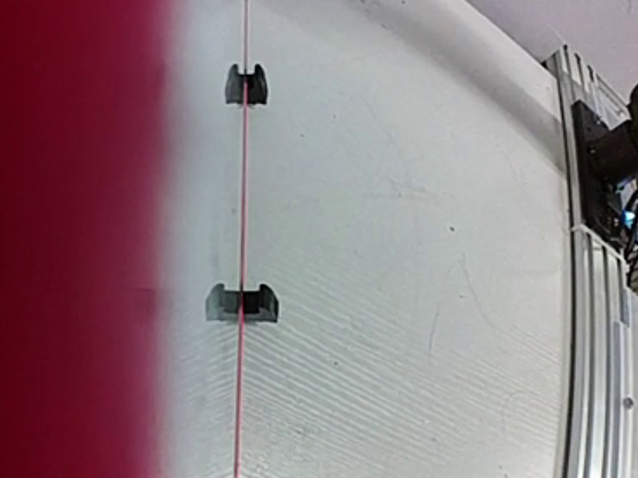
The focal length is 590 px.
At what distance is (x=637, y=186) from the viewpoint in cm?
65.6

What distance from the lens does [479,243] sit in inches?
19.00

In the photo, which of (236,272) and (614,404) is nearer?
(236,272)

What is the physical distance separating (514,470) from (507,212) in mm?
230

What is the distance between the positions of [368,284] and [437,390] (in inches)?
3.47

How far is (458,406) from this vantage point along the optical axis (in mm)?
399

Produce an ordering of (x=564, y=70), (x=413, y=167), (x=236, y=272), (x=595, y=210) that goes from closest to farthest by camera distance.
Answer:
1. (x=236, y=272)
2. (x=413, y=167)
3. (x=595, y=210)
4. (x=564, y=70)

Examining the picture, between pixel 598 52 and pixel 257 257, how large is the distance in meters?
0.627

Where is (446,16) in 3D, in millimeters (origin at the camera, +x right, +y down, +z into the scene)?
(150, -247, 627)

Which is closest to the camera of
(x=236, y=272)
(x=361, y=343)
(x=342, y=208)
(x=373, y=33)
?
(x=236, y=272)

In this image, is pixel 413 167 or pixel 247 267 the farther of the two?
pixel 413 167

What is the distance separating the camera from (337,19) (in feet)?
1.662

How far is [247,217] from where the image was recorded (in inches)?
14.31

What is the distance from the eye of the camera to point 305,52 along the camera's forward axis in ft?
1.514

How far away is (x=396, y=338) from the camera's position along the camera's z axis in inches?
15.35

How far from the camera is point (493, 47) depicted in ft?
2.160

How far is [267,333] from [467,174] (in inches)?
10.31

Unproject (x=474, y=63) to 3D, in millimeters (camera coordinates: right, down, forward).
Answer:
(173, -187, 612)

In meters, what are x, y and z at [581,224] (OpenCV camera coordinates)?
(0.277, -0.012, 0.583)

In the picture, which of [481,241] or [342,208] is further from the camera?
[481,241]

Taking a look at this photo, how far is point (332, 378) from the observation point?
350 millimetres

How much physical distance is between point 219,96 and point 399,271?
177 millimetres

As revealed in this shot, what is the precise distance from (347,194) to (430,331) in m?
0.113
